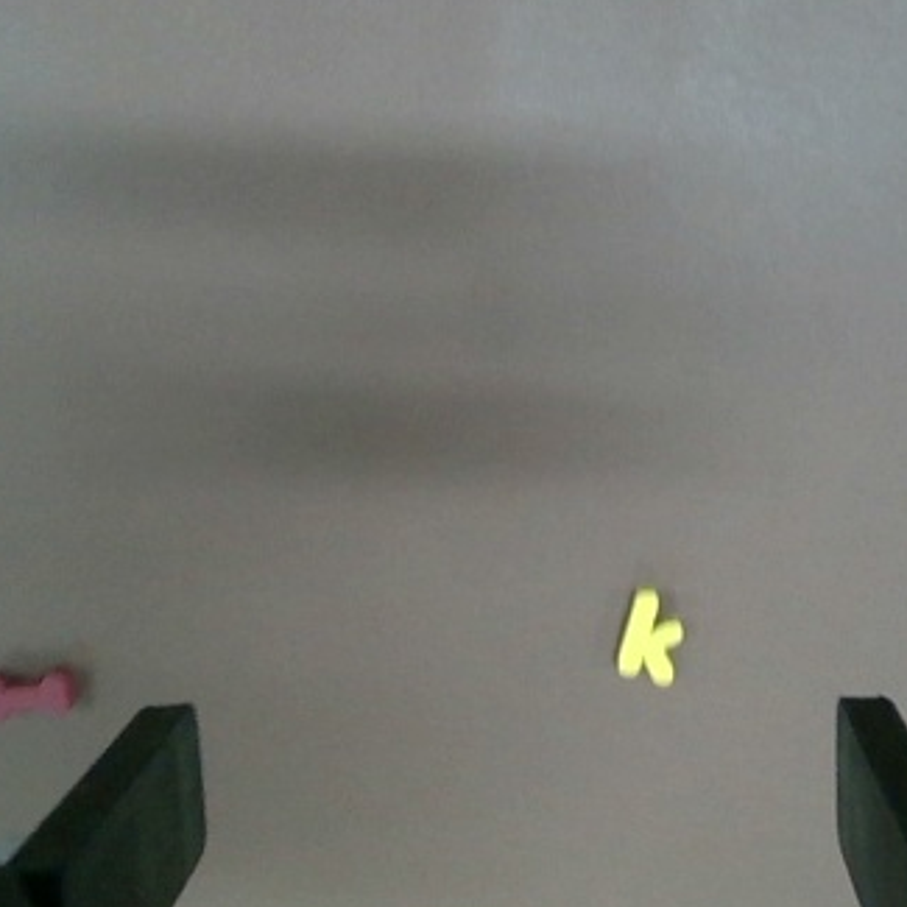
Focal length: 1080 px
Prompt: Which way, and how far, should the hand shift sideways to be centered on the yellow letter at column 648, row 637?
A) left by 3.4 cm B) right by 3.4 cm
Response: B)

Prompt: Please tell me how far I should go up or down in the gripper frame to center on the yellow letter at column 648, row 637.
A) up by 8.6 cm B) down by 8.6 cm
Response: B)

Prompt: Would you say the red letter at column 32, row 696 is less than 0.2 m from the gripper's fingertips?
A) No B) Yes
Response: A)

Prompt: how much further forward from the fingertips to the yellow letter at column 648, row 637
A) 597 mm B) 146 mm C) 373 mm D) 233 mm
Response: D)

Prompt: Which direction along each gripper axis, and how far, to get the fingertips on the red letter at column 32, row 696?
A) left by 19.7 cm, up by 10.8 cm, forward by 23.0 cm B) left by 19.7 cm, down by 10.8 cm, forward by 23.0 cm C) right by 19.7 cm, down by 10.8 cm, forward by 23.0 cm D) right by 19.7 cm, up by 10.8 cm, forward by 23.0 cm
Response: B)

